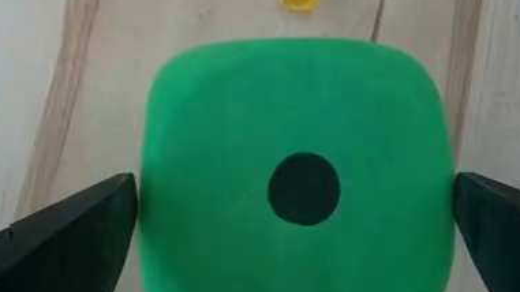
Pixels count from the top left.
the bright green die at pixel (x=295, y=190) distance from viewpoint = 10.4cm.
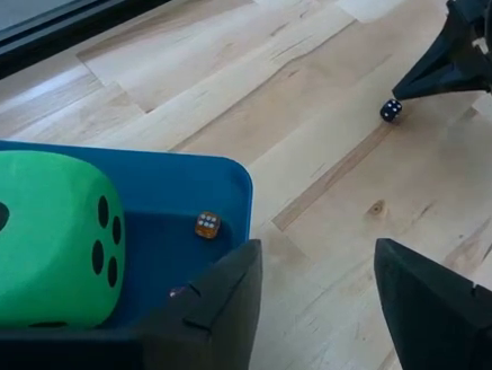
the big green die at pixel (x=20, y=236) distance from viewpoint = 15.7cm.
